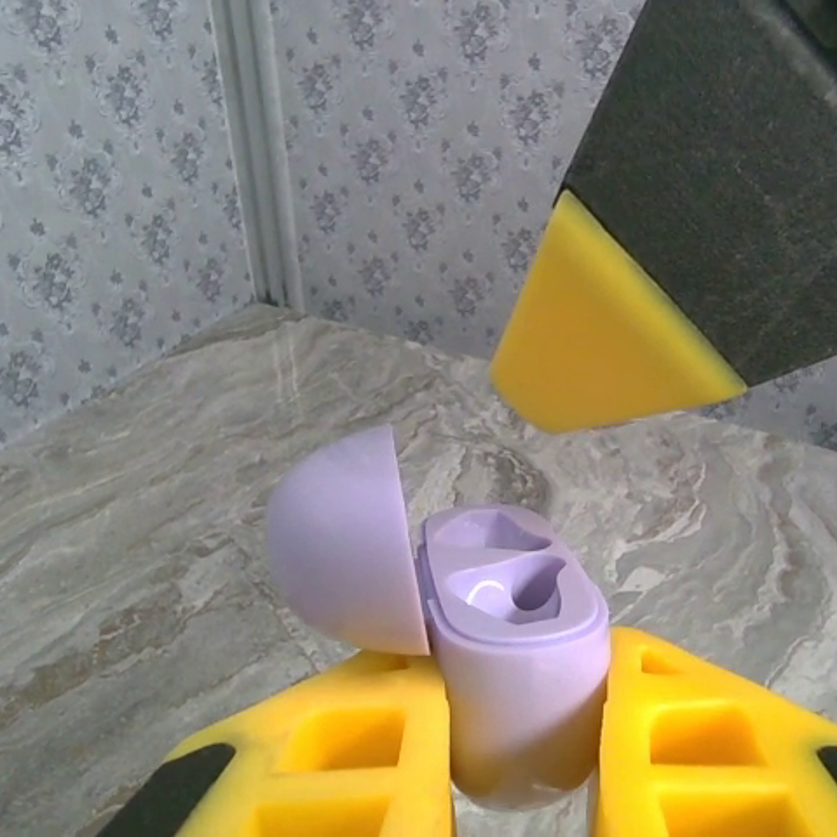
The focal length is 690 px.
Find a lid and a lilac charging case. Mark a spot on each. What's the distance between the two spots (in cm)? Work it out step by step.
Lid: pixel (339, 544), depth ≈ 7.0 cm
Lilac charging case: pixel (494, 597), depth ≈ 8.4 cm
Gap in the image plane ≈ 1.8 cm
Depth gap = 8.4 − 7.0 = 1.4 cm
Straight-line distance = √(gap in the image plane² + depth gap²) = √(1.8² + 1.4²) = 2.3 cm
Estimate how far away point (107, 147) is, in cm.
59.0
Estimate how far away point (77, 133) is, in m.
0.561
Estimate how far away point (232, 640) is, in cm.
41.3
